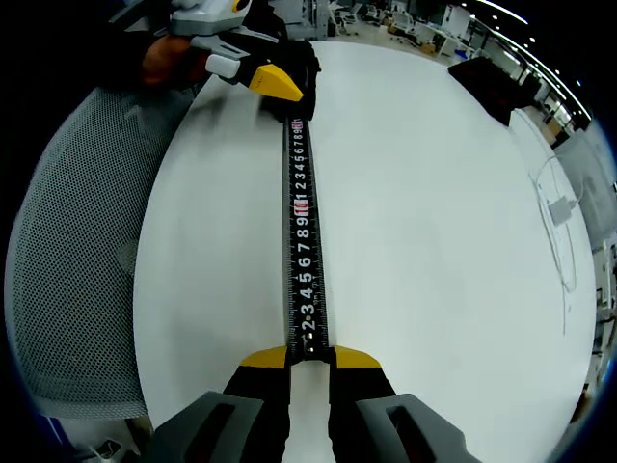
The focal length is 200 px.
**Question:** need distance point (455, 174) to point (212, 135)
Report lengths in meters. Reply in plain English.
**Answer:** A straight line from point (455, 174) to point (212, 135) would be 0.27 meters long.

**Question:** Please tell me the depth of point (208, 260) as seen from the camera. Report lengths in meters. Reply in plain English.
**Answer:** The camera sees point (208, 260) at a depth of 0.14 meters.

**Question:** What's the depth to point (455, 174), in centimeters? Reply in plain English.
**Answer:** From the lens, point (455, 174) is about 16 centimeters away.

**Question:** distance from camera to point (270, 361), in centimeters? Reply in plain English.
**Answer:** Point (270, 361) sits 8 centimeters from the camera.

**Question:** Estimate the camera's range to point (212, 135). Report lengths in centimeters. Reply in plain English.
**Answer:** Point (212, 135) has a depth from the camera of 19 centimeters.

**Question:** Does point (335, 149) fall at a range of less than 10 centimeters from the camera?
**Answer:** No

